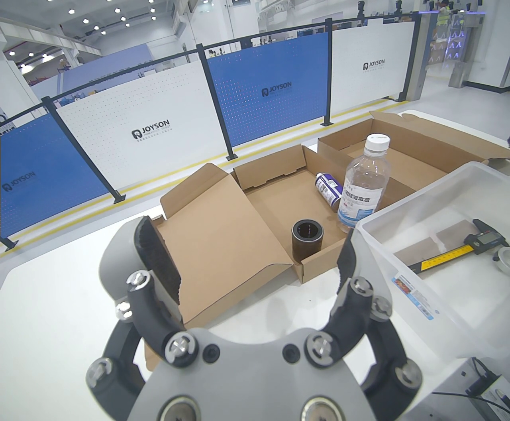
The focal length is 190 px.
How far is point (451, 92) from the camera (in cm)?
276.3
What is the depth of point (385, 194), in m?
0.41
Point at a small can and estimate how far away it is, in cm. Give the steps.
Location: (326, 184)
Edges: (322, 195), (339, 183)
Apparent size = sqrt((339 - 322)**2 + (195 - 183)**2) = 21 px
Real size ~ 4.3 cm
Depth = focal length * real size / apparent size = 190 * 4.3 / 21 = 38.9 cm
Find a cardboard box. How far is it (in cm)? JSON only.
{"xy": [425, 149], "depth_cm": 47.0}
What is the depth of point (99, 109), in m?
1.75
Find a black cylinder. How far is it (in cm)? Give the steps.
Location: (307, 231)
Edges: (292, 241), (321, 240)
Apparent size = sqrt((321 - 292)**2 + (241 - 240)**2) = 29 px
Real size ~ 4.7 cm
Depth = focal length * real size / apparent size = 190 * 4.7 / 29 = 30.8 cm
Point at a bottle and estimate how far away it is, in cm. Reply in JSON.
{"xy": [367, 176], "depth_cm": 28.1}
